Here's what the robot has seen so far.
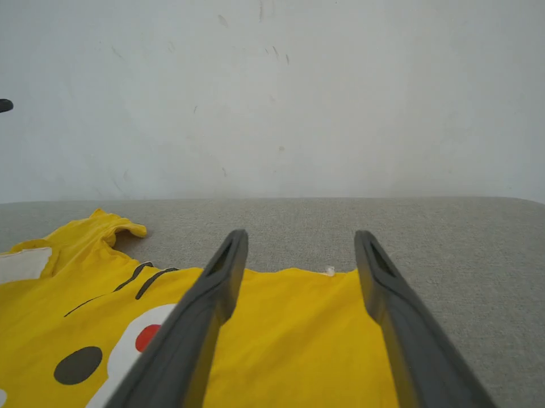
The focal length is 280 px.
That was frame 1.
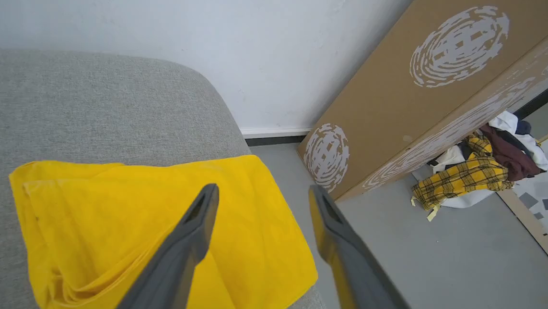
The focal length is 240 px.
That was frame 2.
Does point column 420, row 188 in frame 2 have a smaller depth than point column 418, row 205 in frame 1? No.
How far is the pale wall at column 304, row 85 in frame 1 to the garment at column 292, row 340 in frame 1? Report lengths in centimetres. 40.2 centimeters.
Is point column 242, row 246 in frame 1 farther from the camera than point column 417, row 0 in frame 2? No.
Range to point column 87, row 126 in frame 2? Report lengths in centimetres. 22.3 centimeters.
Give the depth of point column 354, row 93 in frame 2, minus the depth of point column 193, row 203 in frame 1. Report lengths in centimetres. 21.2 centimeters.
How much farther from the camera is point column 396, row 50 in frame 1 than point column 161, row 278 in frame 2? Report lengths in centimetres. 34.8 centimeters.
